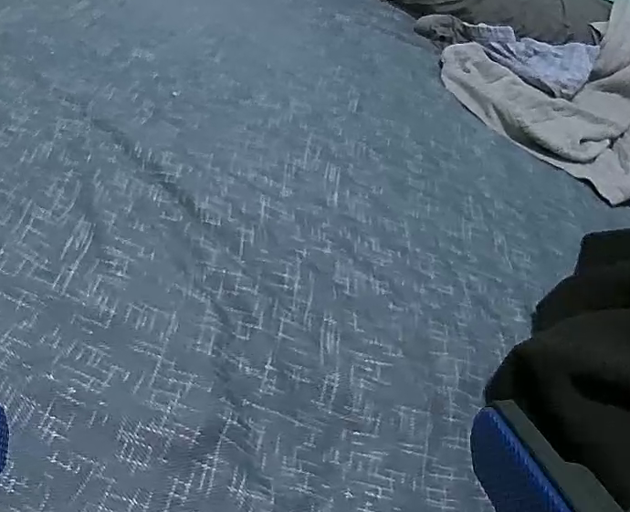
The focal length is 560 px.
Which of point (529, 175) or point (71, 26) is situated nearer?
point (71, 26)

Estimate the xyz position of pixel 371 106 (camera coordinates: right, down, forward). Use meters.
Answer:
(0.053, -0.134, 0.490)

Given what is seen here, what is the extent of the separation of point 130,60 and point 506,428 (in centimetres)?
39.7

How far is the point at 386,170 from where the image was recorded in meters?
0.42

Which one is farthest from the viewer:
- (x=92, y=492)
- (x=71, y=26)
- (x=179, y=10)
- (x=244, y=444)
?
(x=179, y=10)

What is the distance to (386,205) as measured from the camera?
0.38m

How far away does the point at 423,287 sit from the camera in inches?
13.07

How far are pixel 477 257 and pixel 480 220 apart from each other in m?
0.05

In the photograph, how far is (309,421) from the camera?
238 millimetres

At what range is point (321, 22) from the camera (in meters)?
0.62

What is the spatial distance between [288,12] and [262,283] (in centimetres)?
44.6

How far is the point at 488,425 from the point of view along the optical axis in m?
0.10

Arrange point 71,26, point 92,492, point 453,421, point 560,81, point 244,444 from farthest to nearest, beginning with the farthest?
1. point 560,81
2. point 71,26
3. point 453,421
4. point 244,444
5. point 92,492

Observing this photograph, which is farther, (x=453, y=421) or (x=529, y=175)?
(x=529, y=175)

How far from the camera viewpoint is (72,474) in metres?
0.18

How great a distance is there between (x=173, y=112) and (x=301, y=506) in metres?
0.27

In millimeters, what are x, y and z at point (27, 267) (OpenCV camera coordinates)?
(-128, 7, 226)

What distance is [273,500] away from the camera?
205 millimetres

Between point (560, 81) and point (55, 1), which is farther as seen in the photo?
point (560, 81)

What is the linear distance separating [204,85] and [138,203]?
0.540 feet

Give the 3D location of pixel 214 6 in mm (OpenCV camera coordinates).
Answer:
(-103, -265, 544)

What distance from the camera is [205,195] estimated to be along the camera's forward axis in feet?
1.01
